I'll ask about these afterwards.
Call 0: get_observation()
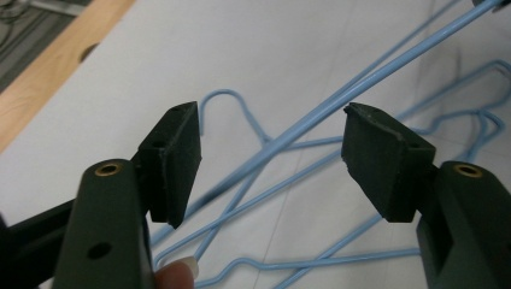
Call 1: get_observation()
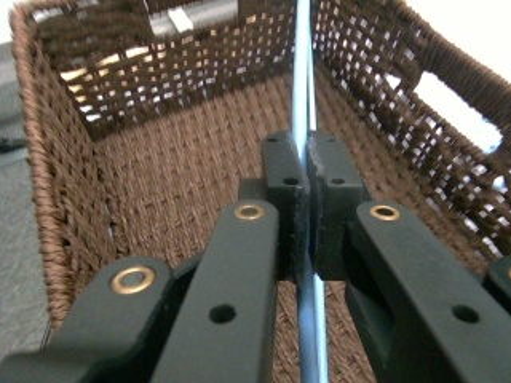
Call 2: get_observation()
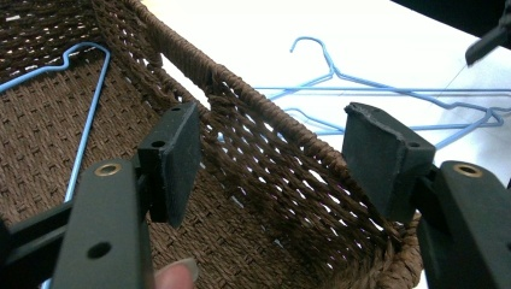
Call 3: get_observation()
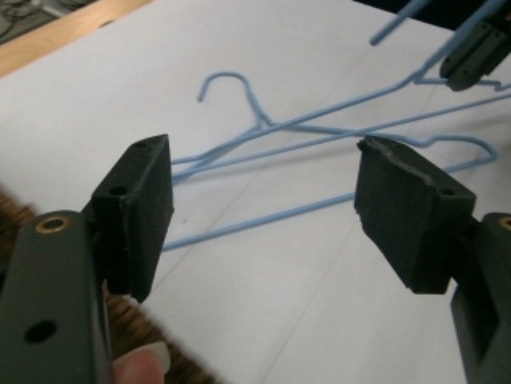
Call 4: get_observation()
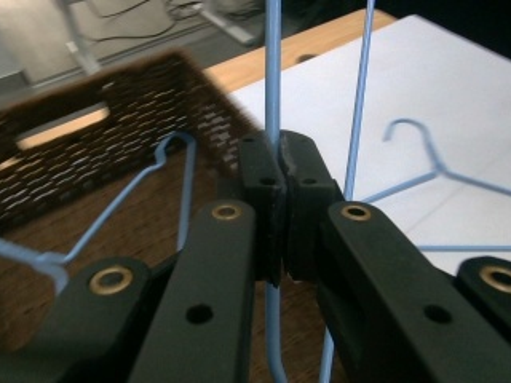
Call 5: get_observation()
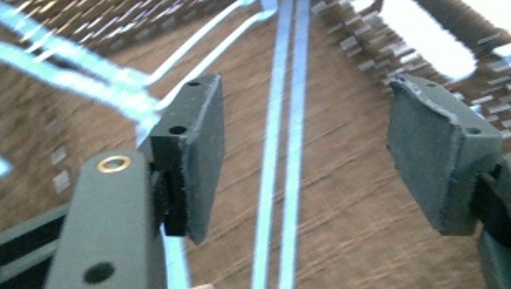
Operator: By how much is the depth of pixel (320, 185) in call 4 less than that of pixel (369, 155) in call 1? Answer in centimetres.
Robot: 22.0 cm.
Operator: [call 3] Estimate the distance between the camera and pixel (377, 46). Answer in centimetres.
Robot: About 43.9 cm.
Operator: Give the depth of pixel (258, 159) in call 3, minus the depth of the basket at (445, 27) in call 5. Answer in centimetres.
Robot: 11.3 cm.
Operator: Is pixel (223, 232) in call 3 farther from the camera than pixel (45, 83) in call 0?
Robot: No.
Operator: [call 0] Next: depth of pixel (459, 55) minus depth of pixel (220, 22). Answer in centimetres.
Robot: About -5.7 cm.
